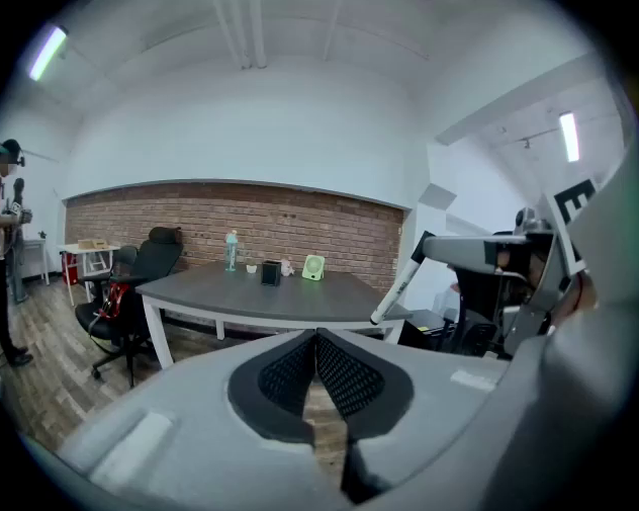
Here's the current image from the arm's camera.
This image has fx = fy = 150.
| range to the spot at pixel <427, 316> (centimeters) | 118 |
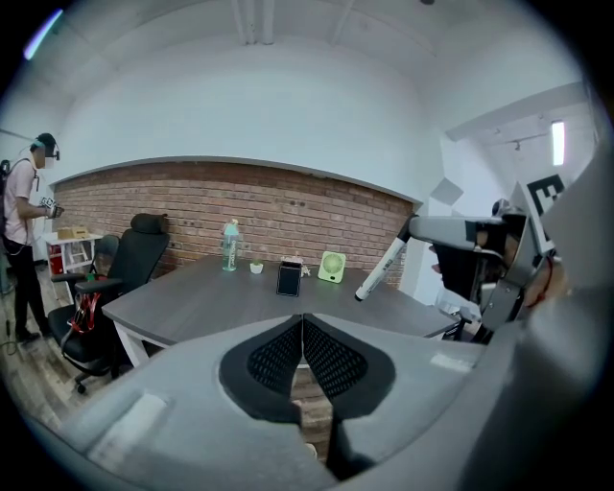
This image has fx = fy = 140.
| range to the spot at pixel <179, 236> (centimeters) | 90 |
